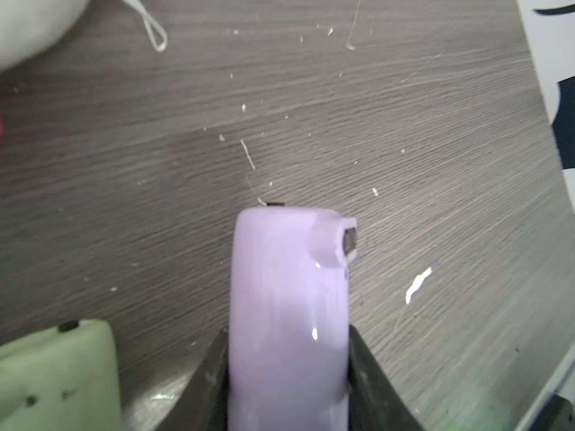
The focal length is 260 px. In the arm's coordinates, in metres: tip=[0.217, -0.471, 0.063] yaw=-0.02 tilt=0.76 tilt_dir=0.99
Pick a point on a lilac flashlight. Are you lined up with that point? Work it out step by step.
Lilac flashlight: pixel (286, 313)
Spot straight below the gripper: (283, 340)
Error right in the picture: about -0.013 m
Error up in the picture: about 0.017 m
Picture right, in the arm's axes = (cos(yaw), sin(yaw)) = (cos(-0.02), sin(-0.02)) = (1.000, -0.020)
Picture up, in the arm's axes = (-sin(yaw), cos(yaw)) = (0.020, 1.000)
Move = error right * picture right + error up * picture up = -0.013 * (1.000, -0.020) + 0.017 * (0.020, 1.000) = (-0.013, 0.017) m
New position = tip + move = (0.217, -0.471) + (-0.013, 0.017) = (0.204, -0.454) m
Length of the move = sqrt((-0.013)^2 + 0.017^2) = 0.021 m
Lined up (within 0.02 m)? 0.021 >= 0.02, so no
